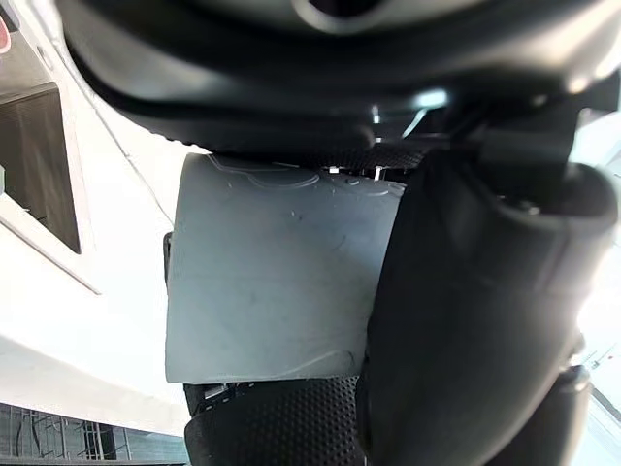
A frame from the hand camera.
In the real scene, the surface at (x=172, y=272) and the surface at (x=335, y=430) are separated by 7.5 centimetres, point to point.
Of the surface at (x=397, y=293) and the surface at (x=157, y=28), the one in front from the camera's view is the surface at (x=157, y=28).
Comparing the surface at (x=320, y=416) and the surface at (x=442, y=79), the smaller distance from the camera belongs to the surface at (x=442, y=79).
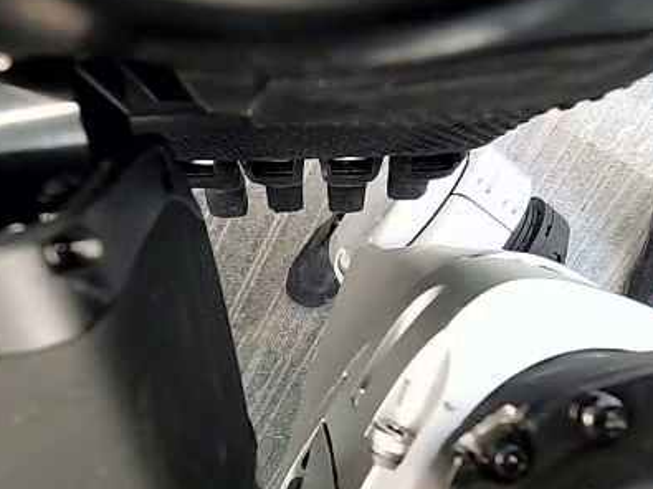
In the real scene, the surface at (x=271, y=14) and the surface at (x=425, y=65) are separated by 1.6 centimetres, point to point.
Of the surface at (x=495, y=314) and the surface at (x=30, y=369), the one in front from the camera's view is the surface at (x=30, y=369).
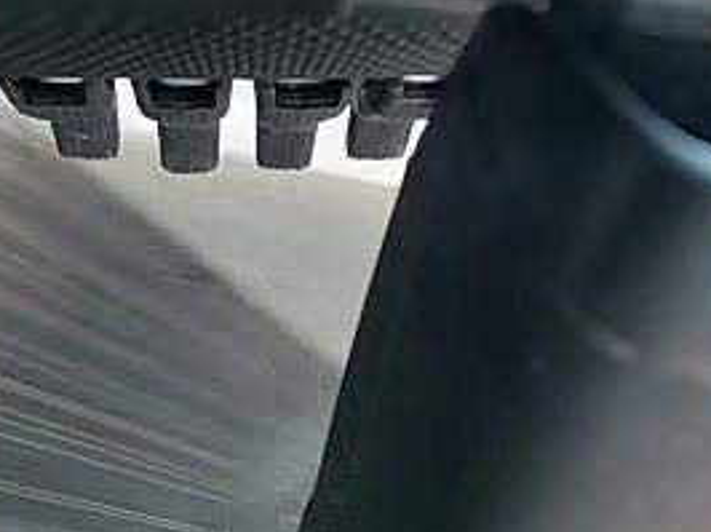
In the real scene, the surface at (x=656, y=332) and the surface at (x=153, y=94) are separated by 8.1 centimetres, point to point.
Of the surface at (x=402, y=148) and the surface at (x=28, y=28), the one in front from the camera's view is the surface at (x=28, y=28).
